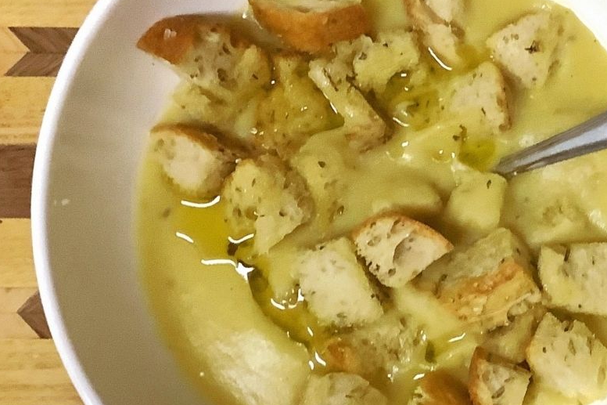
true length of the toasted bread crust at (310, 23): 0.036 meters
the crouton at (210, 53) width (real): 0.023 meters
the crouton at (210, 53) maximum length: 0.041 meters
